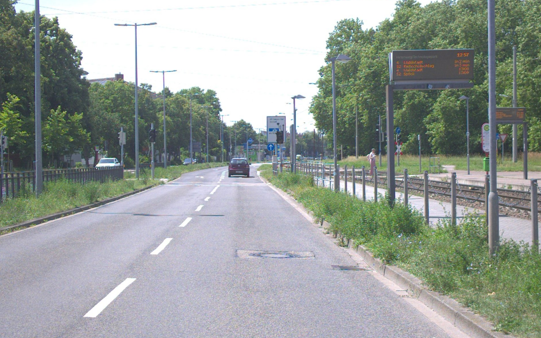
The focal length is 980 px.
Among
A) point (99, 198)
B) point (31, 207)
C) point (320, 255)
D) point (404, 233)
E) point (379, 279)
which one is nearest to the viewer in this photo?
point (379, 279)

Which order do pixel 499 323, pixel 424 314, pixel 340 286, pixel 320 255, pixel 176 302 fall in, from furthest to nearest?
1. pixel 320 255
2. pixel 340 286
3. pixel 176 302
4. pixel 424 314
5. pixel 499 323

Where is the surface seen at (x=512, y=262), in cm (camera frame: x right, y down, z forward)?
(268, 103, 1087)

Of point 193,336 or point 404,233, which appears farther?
point 404,233

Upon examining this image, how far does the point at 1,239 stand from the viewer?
17.9 meters

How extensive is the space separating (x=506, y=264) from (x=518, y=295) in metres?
1.54

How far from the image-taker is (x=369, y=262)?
14.9 m

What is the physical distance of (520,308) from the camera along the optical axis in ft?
27.5

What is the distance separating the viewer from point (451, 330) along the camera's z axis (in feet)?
28.7

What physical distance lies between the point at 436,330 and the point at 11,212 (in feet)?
54.5

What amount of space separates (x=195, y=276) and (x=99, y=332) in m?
4.24

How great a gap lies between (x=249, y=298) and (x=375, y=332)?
7.89 ft

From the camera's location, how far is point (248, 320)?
9.35 meters

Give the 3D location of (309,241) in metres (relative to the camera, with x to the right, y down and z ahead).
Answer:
(0.73, 1.36, 18.50)

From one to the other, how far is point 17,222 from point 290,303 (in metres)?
11.0

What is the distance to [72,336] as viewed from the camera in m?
8.33

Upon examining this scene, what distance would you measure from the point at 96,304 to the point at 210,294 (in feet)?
4.89

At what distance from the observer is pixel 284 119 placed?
254ft

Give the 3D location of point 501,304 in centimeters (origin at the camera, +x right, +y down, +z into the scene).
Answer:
(213, 124, 908)

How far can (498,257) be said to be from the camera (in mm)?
10919

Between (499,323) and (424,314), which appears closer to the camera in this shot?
(499,323)

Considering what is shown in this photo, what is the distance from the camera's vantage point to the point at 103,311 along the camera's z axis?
32.0ft
